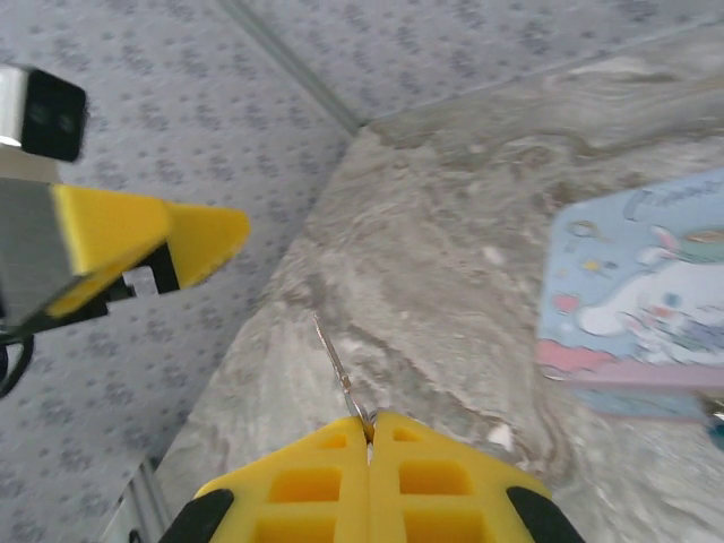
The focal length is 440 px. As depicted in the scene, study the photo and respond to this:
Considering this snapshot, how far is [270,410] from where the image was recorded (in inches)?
22.30

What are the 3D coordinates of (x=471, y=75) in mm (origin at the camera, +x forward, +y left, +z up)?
(638, -156, 286)

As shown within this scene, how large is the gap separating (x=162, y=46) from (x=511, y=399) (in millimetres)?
726

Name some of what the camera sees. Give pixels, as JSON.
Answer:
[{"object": "key", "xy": [341, 375]}]

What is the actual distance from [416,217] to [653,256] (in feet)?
1.108

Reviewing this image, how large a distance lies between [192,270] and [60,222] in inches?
4.55

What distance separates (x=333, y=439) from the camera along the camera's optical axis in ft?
0.266

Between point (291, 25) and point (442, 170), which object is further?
point (291, 25)

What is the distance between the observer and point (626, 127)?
40.9 centimetres

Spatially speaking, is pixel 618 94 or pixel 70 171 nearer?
pixel 618 94

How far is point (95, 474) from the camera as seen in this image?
27.95 inches

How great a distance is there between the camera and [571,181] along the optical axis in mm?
421

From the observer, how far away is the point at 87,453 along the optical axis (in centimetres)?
70.0

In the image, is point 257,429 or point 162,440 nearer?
point 257,429

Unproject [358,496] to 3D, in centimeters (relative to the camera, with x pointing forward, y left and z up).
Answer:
(6.2, 0.1, -3.2)

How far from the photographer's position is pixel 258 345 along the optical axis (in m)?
0.680

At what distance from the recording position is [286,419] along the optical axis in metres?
0.534

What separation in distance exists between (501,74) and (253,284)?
1.788ft
